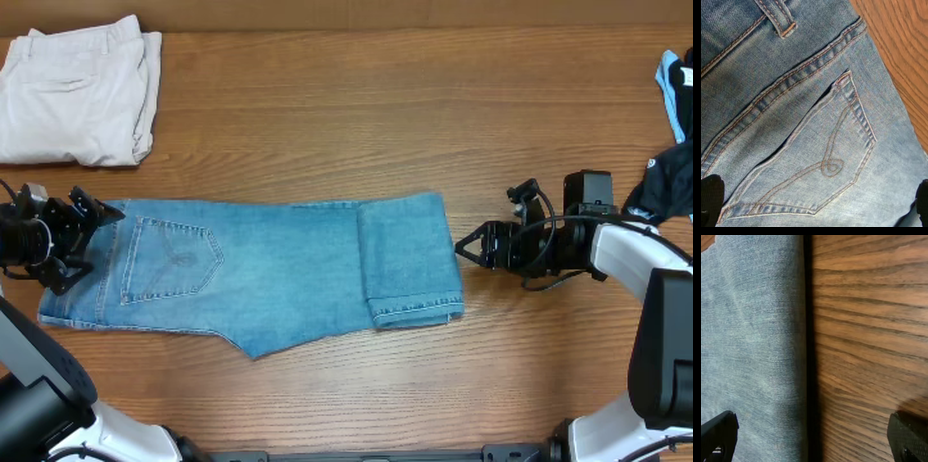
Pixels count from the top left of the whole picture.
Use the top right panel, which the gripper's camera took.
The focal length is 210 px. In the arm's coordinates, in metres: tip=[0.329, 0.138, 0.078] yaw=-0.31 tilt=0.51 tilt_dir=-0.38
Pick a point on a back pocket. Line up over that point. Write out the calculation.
Back pocket: pixel (821, 157)
Where the gripper would land: (765, 109)
Error right in the picture ≈ 0.052 m
Error up in the picture ≈ -0.071 m
Picture right, in the arm's axes = (cos(yaw), sin(yaw)) = (cos(-0.31), sin(-0.31)) = (0.952, -0.305)
Picture up, in the arm's axes = (-sin(yaw), cos(yaw)) = (0.305, 0.952)
Move = error right * picture right + error up * picture up = 0.052 * (0.952, -0.305) + (-0.071) * (0.305, 0.952) = (0.028, -0.083) m
New position = tip + move = (0.329, 0.138) + (0.028, -0.083) = (0.357, 0.055) m
Distance to move = sqrt(0.028^2 + (-0.083)^2) = 0.088 m
Lined up already (within 0.02 m)? 0.088 >= 0.02, so no
